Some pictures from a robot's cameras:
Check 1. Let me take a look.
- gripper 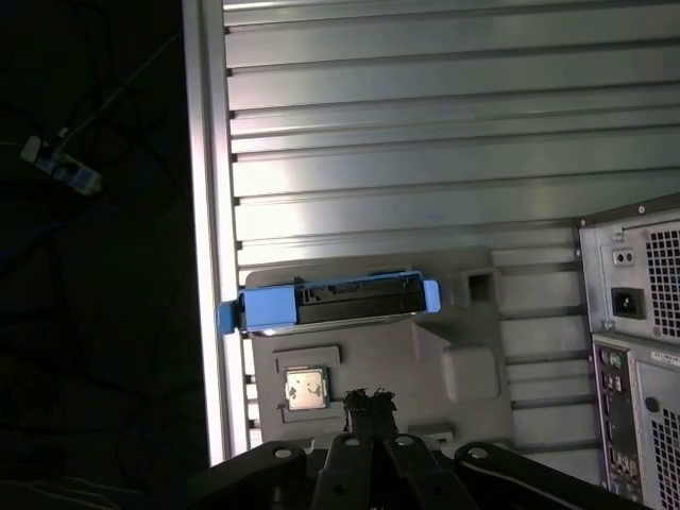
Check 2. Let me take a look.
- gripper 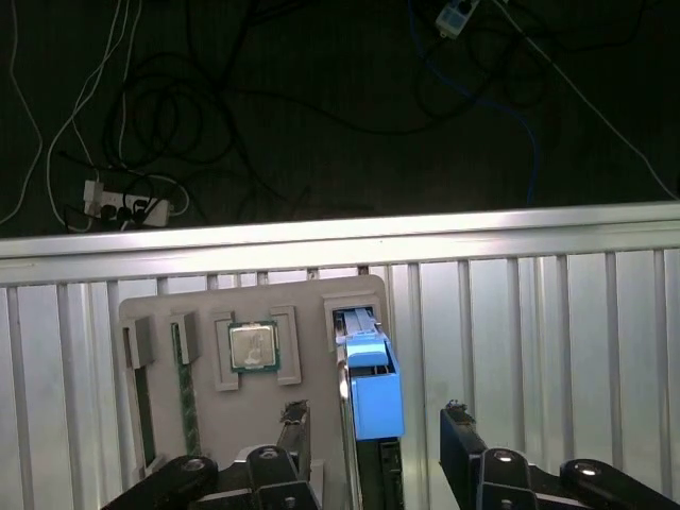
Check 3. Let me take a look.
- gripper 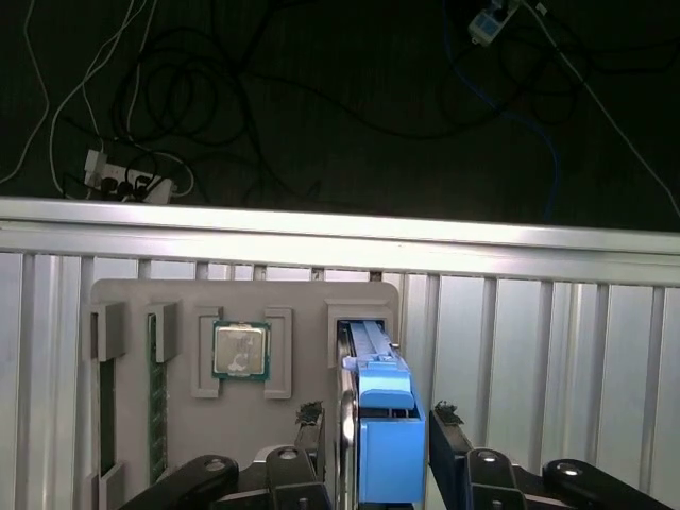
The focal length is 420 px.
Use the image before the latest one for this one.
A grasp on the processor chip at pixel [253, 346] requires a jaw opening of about 1.4 in.
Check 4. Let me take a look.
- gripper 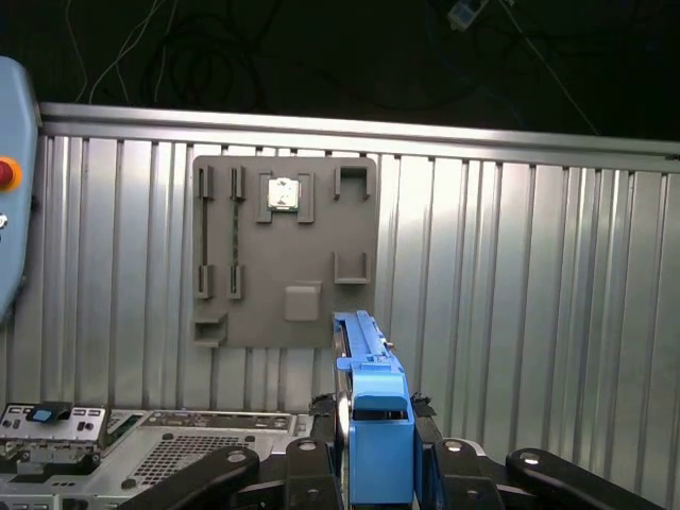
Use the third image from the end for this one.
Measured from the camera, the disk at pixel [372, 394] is 6.8 in away.
